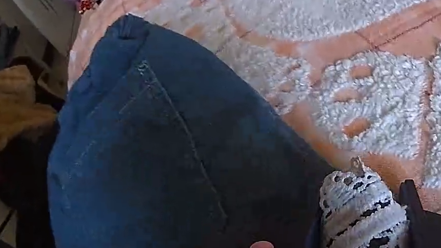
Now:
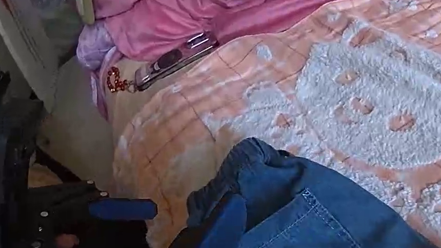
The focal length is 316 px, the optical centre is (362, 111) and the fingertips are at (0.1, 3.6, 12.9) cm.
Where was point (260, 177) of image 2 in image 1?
[109, 54]
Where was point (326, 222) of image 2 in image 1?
[161, 104]
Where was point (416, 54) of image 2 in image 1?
out of view
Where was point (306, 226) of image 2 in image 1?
[139, 109]
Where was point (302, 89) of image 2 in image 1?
out of view
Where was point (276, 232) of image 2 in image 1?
[109, 119]
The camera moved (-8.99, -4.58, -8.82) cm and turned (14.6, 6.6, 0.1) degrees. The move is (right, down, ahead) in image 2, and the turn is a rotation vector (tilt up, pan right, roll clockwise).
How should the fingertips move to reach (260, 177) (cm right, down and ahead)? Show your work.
In image 1: (109, 54)
Lens distortion: too large to triangulate
Estimated depth ≈ 20.9 cm
Right of the camera ≈ -7.1 cm
Down from the camera ≈ 4.6 cm
Offset = (right, down, depth) - fingertips = (-7.1, 4.6, 20.9) - (0.1, 3.6, 12.9) = (-7.2, 1.0, 8.0) cm
Between the fingers? no
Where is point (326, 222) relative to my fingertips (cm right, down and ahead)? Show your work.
In image 1: (161, 104)
Lens distortion: too large to triangulate
Estimated depth ≈ 20.6 cm
Right of the camera ≈ -2.4 cm
Down from the camera ≈ 7.5 cm
Offset = (right, down, depth) - fingertips = (-2.4, 7.5, 20.6) - (0.1, 3.6, 12.9) = (-2.5, 3.9, 7.7) cm
Between the fingers? no
